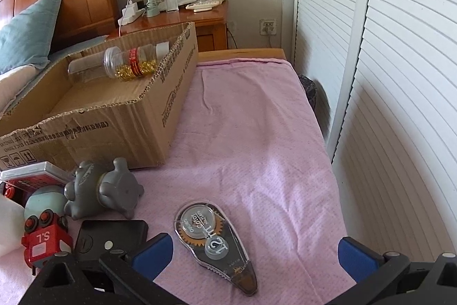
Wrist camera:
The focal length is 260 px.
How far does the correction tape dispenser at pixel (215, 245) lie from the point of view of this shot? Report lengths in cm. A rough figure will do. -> I'd estimate 18cm.
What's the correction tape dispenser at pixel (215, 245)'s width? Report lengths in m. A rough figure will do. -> Looks like 0.03m.
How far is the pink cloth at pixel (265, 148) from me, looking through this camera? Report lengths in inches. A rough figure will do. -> 10in, roughly.
